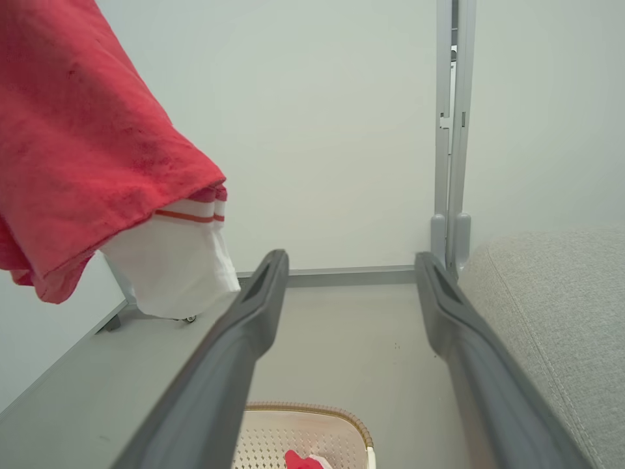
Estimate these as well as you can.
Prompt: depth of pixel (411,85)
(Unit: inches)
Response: Approximately 28.8 inches.

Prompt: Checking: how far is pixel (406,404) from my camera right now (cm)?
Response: Pixel (406,404) sits about 61.9 centimeters away.

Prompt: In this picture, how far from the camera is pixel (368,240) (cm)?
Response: 91.8 centimeters or so.

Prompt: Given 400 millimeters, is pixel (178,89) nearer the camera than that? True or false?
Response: false

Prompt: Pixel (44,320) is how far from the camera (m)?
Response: Approximately 0.762 meters.

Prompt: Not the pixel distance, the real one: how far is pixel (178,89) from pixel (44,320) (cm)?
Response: Roughly 63.4 centimeters.

